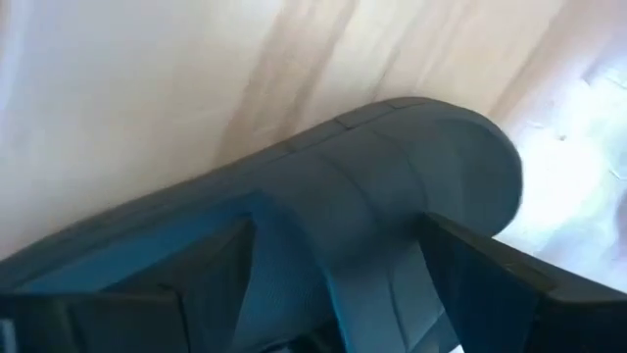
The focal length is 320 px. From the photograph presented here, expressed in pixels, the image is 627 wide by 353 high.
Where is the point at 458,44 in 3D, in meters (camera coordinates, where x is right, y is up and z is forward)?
(0.063, 0.056, 0.134)

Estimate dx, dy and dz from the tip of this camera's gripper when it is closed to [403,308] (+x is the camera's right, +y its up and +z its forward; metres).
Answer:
(0.025, -0.032, 0.011)

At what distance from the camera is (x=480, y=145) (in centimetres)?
13.8

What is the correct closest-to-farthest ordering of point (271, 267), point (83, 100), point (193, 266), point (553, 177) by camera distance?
point (193, 266) → point (83, 100) → point (271, 267) → point (553, 177)

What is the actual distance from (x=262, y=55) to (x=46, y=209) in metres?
0.09

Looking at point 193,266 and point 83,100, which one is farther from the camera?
point 83,100

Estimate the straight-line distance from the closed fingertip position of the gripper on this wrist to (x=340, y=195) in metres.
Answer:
0.01

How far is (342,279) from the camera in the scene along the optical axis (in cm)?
10.5

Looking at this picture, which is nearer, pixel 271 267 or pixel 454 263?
pixel 454 263

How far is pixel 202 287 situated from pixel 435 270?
6.7 centimetres

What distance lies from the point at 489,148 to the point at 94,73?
153mm

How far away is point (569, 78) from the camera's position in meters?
0.17

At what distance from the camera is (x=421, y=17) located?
0.401 ft

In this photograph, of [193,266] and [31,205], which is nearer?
[193,266]

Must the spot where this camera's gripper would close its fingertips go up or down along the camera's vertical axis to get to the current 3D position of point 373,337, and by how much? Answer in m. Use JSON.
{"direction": "down", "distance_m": 0.040}

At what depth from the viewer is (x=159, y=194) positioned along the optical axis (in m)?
0.11

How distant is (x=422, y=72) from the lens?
134 millimetres

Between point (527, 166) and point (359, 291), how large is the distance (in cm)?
14.7

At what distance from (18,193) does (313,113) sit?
101mm

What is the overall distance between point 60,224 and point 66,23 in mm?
65

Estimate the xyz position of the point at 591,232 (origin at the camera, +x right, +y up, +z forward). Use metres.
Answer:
(0.235, -0.047, 0.262)

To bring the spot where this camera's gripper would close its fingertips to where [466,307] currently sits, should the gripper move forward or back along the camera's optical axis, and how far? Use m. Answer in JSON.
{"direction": "back", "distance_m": 0.029}

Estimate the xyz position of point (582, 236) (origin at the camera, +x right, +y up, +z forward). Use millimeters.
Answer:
(226, -50, 260)

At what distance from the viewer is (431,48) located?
0.428 ft

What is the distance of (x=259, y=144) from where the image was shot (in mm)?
122

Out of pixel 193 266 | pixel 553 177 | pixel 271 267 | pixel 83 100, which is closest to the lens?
pixel 193 266

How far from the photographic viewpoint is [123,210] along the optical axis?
0.340ft
